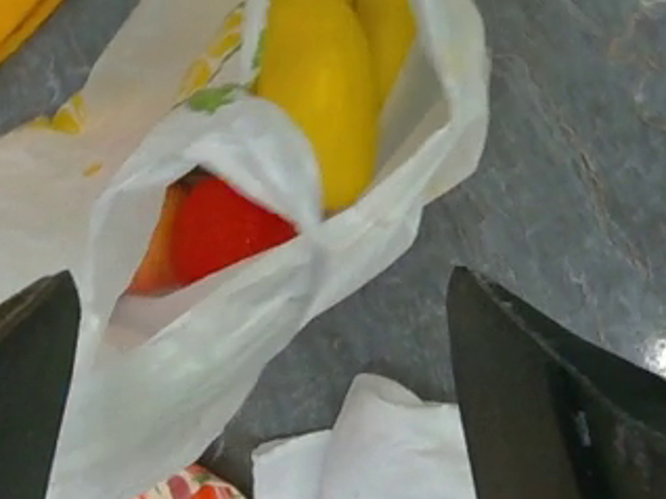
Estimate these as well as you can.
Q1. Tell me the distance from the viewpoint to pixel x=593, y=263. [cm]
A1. Approximately 44.0 cm.

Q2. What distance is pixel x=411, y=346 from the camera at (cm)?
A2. Around 48.4 cm.

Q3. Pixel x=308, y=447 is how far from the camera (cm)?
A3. Close to 50.8 cm.

